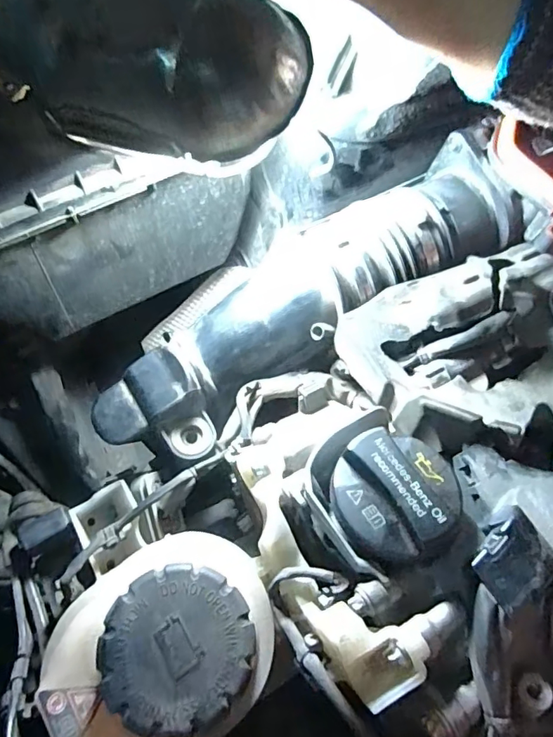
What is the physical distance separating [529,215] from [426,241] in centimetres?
7.4

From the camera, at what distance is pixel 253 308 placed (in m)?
0.311

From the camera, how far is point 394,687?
20.1 cm

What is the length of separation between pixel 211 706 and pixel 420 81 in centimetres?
36.8

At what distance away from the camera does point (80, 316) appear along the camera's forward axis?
39.8 cm

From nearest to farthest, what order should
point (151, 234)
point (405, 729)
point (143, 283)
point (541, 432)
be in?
point (405, 729), point (541, 432), point (151, 234), point (143, 283)

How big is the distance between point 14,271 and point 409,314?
0.248m

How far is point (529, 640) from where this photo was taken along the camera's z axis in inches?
8.56

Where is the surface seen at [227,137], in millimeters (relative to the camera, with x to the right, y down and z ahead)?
(-22, -105, 226)

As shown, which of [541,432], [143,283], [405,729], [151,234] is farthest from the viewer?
[143,283]

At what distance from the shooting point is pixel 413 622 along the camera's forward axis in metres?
0.212

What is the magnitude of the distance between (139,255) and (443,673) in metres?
0.313

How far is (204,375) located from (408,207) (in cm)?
17.4

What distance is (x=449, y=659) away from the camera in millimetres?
216

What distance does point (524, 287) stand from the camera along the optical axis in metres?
0.314

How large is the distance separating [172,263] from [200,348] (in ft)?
0.377

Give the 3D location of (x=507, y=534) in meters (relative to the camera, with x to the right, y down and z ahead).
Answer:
(0.103, 0.074, 0.221)

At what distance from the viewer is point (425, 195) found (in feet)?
1.090

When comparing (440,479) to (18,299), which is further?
(18,299)

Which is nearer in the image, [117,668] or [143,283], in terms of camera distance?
[117,668]

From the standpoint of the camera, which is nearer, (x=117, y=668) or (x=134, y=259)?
(x=117, y=668)

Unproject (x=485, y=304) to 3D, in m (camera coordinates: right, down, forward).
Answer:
(0.128, -0.040, 0.305)

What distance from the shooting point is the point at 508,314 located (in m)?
0.307
